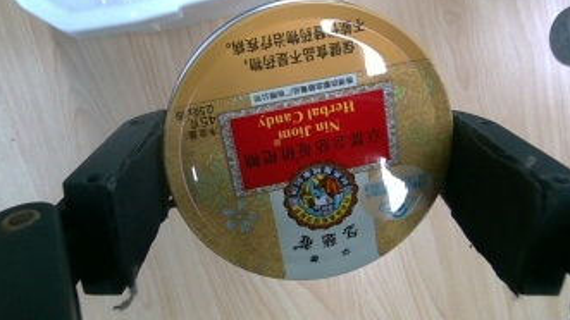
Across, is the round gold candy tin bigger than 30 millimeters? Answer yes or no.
Yes.
